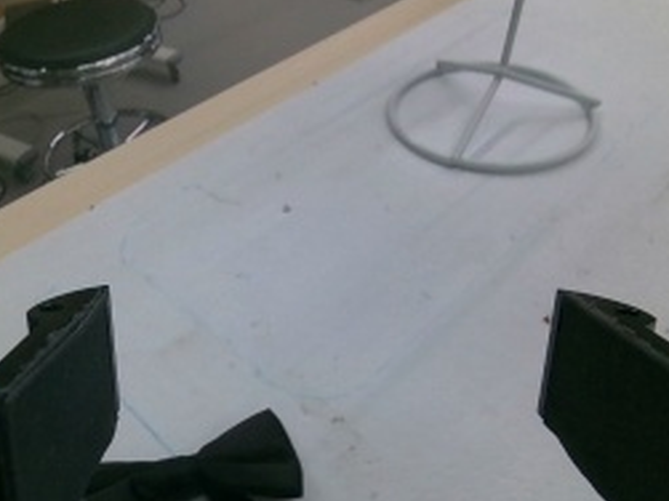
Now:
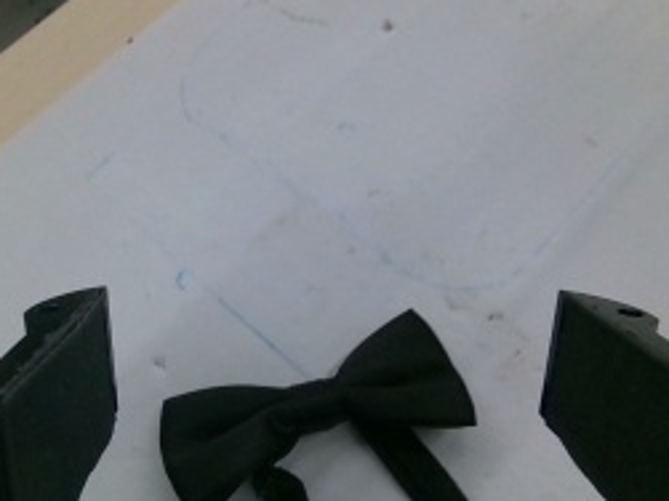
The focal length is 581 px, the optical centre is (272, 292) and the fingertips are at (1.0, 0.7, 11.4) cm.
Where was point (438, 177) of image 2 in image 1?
[307, 315]
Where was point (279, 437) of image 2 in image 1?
[140, 499]
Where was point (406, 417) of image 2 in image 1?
[249, 485]
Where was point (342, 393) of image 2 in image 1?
[199, 465]
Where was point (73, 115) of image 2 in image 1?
[34, 256]
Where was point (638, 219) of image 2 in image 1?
[457, 352]
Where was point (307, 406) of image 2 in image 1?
[168, 475]
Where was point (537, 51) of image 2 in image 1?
[393, 232]
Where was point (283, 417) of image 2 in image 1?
[146, 482]
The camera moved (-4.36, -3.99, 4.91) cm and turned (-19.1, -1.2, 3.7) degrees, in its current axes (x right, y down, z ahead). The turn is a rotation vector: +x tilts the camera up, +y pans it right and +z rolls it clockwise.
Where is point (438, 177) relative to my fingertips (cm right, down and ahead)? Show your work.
Match in image 1: (307, 315)
Lens distortion: small
Corrected for the turn = (307, 315) rotated by (19.1, 1.2, -3.7) degrees = (316, 113)
Disparity in x = 316 - 438 = -122 px
Pixels from centre = 316 - 272 = 44 px
Depth = (focal length * move right - pixels from centre * move ahead) / disparity = (581 * (-4.36) - 44 * 4.91) / (-122) = (-2533.16 - 216.04) / (-122) = -2749.2 / (-122) = 22.5 cm
Right of the camera = (x - centre x) * depth / focal length = (438 - 272) * 22.5 / 581 = 6.4 cm
Down from the camera = (y - centre y) * depth / focal length = (177 - 292) * 22.5 / 581 = -4.5 cm
From the fingertips = (right, down, depth) - fingertips = (6.4, -4.5, 22.5) - (1.0, 0.7, 11.4) = (5.4, -5.2, 11.1) cm
Between the fingers? no
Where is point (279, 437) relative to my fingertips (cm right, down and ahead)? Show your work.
Match in image 1: (140, 499)
Lens distortion: small
Corrected for the turn = (140, 499) rotated by (19.1, 1.2, -3.7) degrees = (167, 304)
Disparity in y = 304 - 437 = -133 px
Pixels from centre = 304 - 292 = 12 px
Depth = (focal length * move down - pixels from centre * move ahead) / disparity = (581 * (-3.99) - 12 * 4.91) / (-133) = (-2318.19 - 58.92) / (-133) = -2377.11 / (-133) = 17.9 cm
Right of the camera = (x - centre x) * depth / focal length = (279 - 272) * 17.9 / 581 = 0.2 cm
Down from the camera = (y - centre y) * depth / focal length = (437 - 292) * 17.9 / 581 = 4.5 cm
From the fingertips = (right, down, depth) - fingertips = (0.2, 4.5, 17.9) - (1.0, 0.7, 11.4) = (-0.8, 3.8, 6.5) cm
Between the fingers? no
